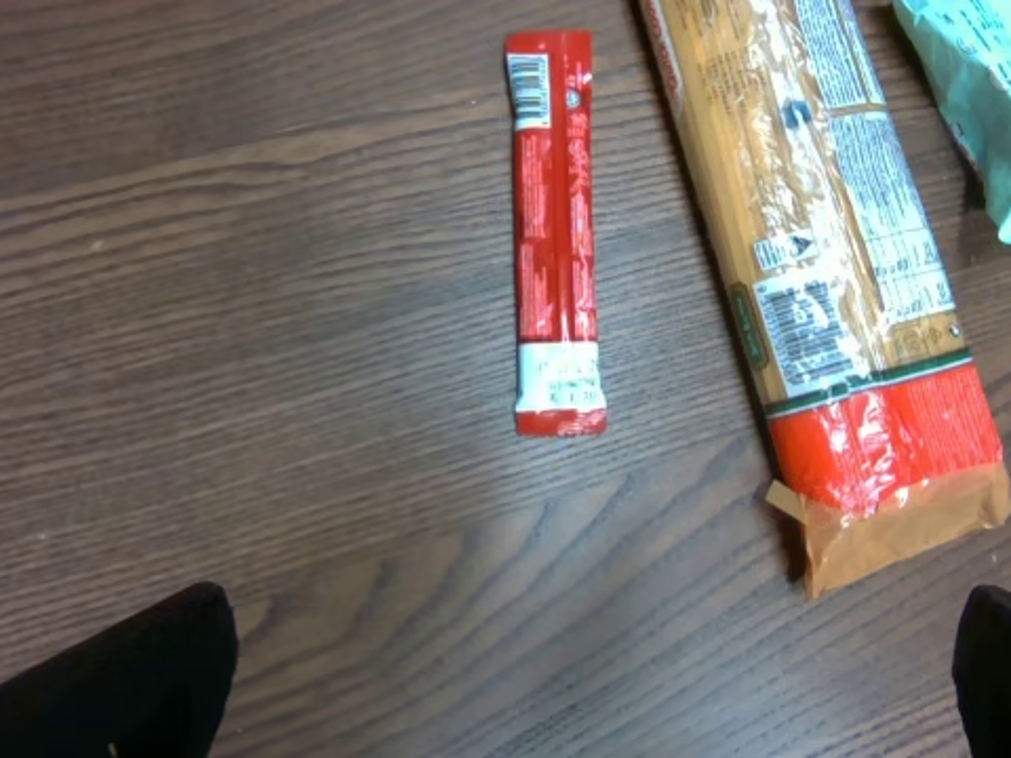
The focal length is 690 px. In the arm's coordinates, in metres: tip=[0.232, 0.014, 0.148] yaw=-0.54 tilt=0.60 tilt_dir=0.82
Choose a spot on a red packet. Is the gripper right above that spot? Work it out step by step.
Red packet: at (563, 403)
Spot straight below the gripper: (519, 527)
Gap right in the image ≈ 0.014 m
Gap up in the image ≈ 0.045 m
Image right, in the arm's axes = (cos(yaw), sin(yaw)) = (cos(-0.54), sin(-0.54)) = (0.858, -0.514)
Image up, in the arm's axes = (-sin(yaw), cos(yaw)) = (0.514, 0.858)
Move = gap right × image right + gap up × image up = 0.014 × (0.858, -0.514) + 0.045 × (0.514, 0.858) = (0.035, 0.031) m
Target = tip + move = (0.232, 0.014) + (0.035, 0.031) = (0.267, 0.045) m
Distance to move = √(0.035² + 0.031²) = 0.047 m
Lined up (within 0.02 m)? 0.047 ≥ 0.02, so no
